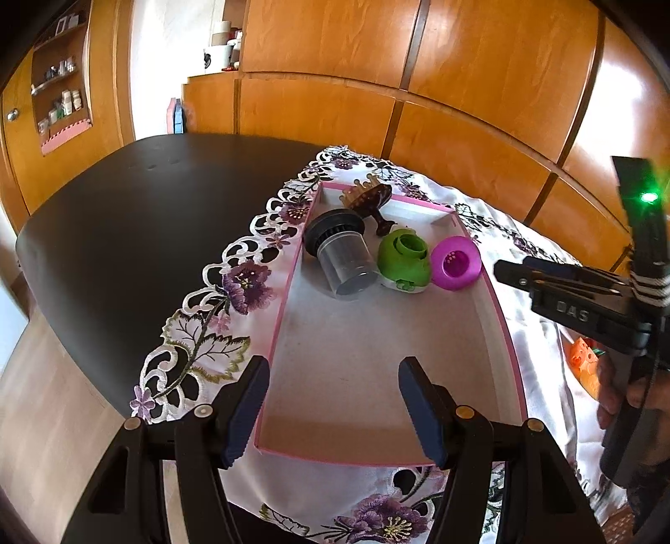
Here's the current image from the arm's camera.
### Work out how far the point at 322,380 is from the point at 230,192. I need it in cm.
Around 29.3 cm, point to point.

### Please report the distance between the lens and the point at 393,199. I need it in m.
I'd estimate 0.314 m.

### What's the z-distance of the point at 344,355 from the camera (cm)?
19.0 cm or so.

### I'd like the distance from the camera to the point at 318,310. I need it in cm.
I'd say 21.3 cm.

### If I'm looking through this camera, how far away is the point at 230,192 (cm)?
33.0 cm or so.

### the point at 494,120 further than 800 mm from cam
no

